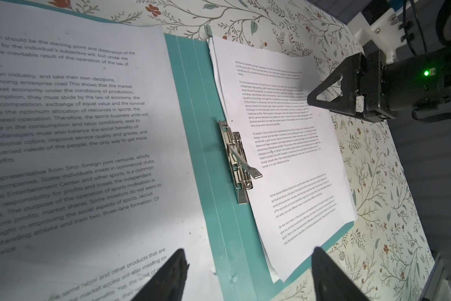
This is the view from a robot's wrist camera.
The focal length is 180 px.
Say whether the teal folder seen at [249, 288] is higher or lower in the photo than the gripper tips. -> lower
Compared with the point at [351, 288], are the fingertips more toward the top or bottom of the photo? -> top
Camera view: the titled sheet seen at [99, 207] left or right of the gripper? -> left
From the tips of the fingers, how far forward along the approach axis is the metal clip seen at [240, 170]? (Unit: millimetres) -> roughly 122 mm
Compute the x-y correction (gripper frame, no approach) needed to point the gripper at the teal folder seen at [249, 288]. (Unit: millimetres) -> 2 mm right, 116 mm down
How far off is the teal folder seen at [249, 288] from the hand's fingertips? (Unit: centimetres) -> roughly 12.6 cm
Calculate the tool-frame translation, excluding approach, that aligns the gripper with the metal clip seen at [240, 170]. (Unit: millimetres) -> 8 mm left, 21 mm down
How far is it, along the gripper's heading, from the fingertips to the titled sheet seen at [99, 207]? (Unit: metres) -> roughly 0.048 m
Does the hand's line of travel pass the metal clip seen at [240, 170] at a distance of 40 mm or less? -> yes
